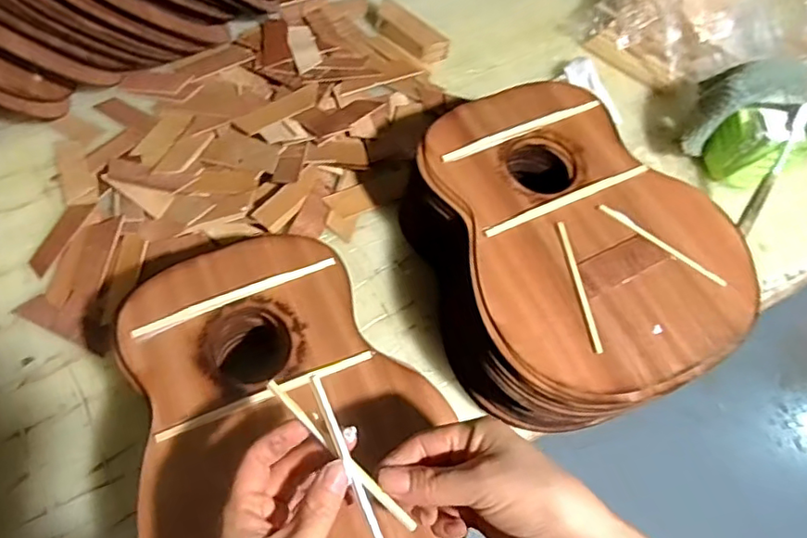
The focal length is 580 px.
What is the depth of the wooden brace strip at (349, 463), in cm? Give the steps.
Opposite edges: (266, 385), (413, 531)
Real size ≈ 12.4 cm
Apparent size = √((413 − 266)² + (531 − 385)²) = 207 px
Distance = focal length × real size / apparent size = 580 × 12.4 / 207 = 34.7 cm
